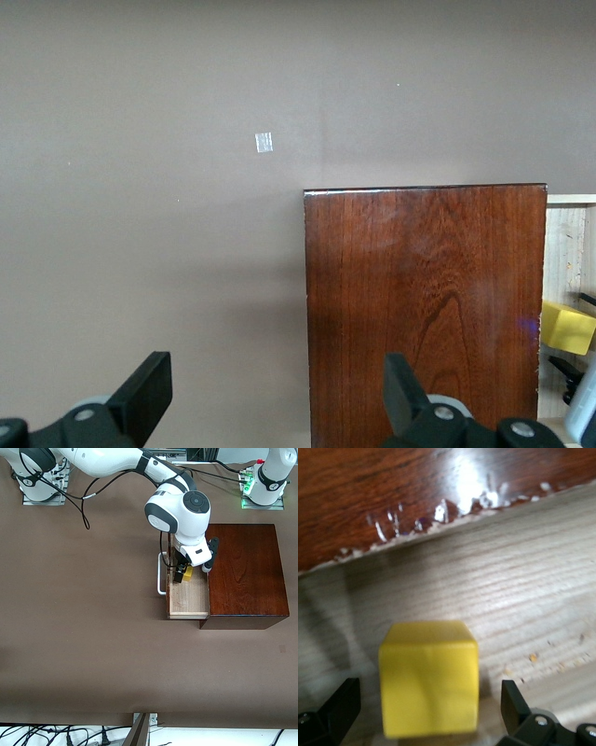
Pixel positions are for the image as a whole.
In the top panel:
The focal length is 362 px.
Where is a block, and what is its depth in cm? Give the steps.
Location: (566, 328)
Opposite edges: (559, 350), (571, 306)
Size in pixels = sqrt((571 - 559)**2 + (350 - 306)**2) = 46 px
Physical size ~ 5.5 cm
Distance from the camera = focal length * physical size / size in pixels = 362 * 5.5 / 46 = 43.3 cm
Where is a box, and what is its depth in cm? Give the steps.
Location: (424, 308)
Opposite edges: (308, 319), (539, 313)
Size in pixels = sqrt((539 - 308)**2 + (319 - 313)**2) = 231 px
Physical size ~ 25.2 cm
Distance from the camera = focal length * physical size / size in pixels = 362 * 25.2 / 231 = 39.5 cm
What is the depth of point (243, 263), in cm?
59.1
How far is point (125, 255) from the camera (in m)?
0.587
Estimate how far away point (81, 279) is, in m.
0.590
